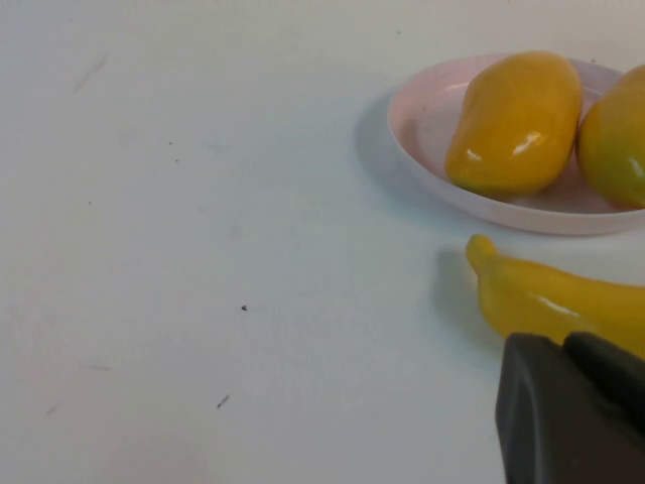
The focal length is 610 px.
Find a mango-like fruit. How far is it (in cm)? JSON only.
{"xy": [514, 138], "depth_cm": 30.8}
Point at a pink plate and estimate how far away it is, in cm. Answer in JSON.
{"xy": [424, 110], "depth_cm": 40.8}
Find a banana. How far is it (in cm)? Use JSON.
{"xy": [527, 296], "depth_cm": 24.6}
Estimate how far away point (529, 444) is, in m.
0.097
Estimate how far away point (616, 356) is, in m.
0.099
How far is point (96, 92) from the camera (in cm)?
46.1
